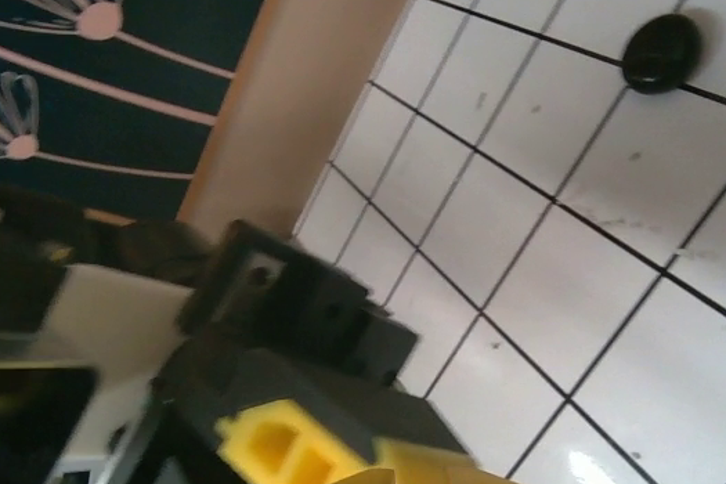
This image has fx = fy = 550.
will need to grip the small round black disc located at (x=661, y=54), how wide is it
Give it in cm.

approximately 4.5 centimeters

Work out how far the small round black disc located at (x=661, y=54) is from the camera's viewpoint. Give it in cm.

approximately 33.3 centimeters

